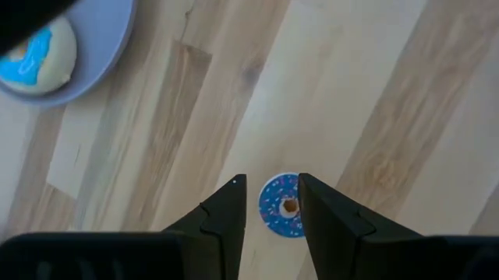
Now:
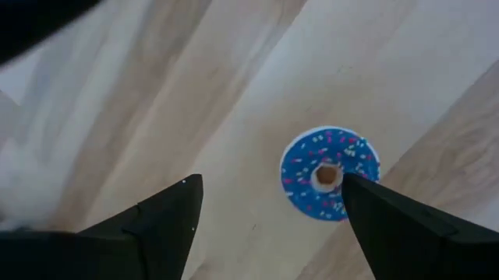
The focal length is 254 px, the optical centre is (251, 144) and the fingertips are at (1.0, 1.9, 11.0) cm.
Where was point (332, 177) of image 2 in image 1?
[294, 206]
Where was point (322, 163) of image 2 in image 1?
[284, 199]
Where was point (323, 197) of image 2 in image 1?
[290, 221]
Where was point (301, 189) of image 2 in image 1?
[274, 219]
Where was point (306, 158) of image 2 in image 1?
[272, 197]
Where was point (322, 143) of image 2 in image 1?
[278, 186]
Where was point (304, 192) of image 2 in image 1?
[276, 220]
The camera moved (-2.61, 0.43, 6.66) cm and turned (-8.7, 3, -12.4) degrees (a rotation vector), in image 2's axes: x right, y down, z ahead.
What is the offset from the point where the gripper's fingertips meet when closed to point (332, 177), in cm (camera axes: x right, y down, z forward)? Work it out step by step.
Match in image 1: (294, 206)
Lens distortion: small
With the camera's turn undone = (294, 206) rotated by (8.7, -3, 12.4) degrees = (270, 172)
Parallax in x = 270 − 332 = -62 px
Pixels from centre = 270 − 251 = 19 px
Depth = (focal length × move right − pixels from centre × move ahead) ÷ parallax = (254 × (-2.61) − 19 × 6.66) ÷ (-62) = (-662.94 − 126.54) ÷ (-62) = -789.48 ÷ (-62) = 12.7 cm
Right of the camera = (x − centre x) × depth ÷ focal length = (332 − 251) × 12.7 ÷ 254 = 4.0 cm
Down from the camera = (y − centre y) × depth ÷ focal length = (177 − 144) × 12.7 ÷ 254 = 1.6 cm
Offset = (right, down, depth) − fingertips = (4.0, 1.6, 12.7) − (1.0, 1.9, 11.0) = (3.0, -0.3, 1.7) cm
Between the fingers? no
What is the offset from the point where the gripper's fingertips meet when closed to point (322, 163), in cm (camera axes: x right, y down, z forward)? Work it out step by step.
Match in image 1: (284, 199)
Lens distortion: small
With the camera's turn undone = (284, 199) rotated by (8.7, -3, 12.4) degrees = (262, 164)
Parallax in x = 262 − 322 = -60 px
Pixels from centre = 262 − 251 = 11 px
Depth = (focal length × move right − pixels from centre × move ahead) ÷ parallax = (254 × (-2.61) − 11 × 6.66) ÷ (-60) = (-662.94 − 73.26) ÷ (-60) = -736.2 ÷ (-60) = 12.3 cm
Right of the camera = (x − centre x) × depth ÷ focal length = (322 − 251) × 12.3 ÷ 254 = 3.4 cm
Down from the camera = (y − centre y) × depth ÷ focal length = (163 − 144) × 12.3 ÷ 254 = 0.9 cm
Offset = (right, down, depth) − fingertips = (3.4, 0.9, 12.3) − (1.0, 1.9, 11.0) = (2.4, -1.0, 1.3) cm
Between the fingers? no
